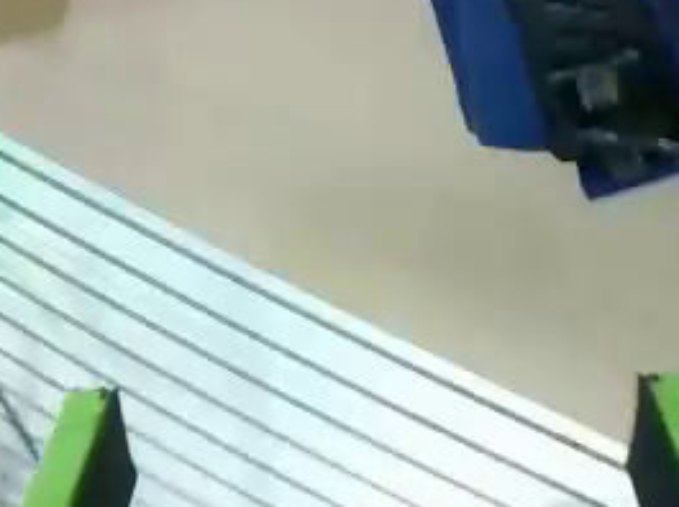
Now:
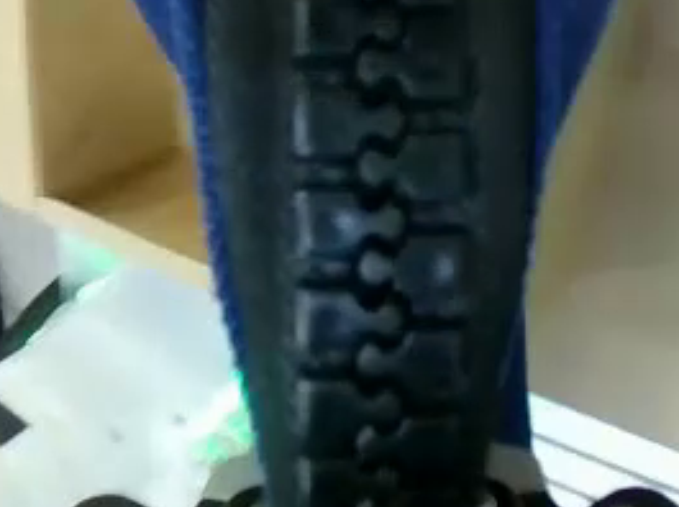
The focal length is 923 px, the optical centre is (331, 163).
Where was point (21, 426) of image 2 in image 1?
out of view
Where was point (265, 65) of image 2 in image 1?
moved
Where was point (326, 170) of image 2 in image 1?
moved
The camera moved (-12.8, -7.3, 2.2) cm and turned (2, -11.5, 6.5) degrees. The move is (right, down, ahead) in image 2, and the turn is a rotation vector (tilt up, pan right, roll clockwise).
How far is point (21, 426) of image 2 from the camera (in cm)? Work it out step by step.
Same point in image 1: out of view, so can't triangulate
Depth by eye ≈ 46.5 cm
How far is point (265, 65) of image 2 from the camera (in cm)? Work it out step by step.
Same point in image 1: it moved, so can't triangulate
Depth by eye ≈ 7.9 cm
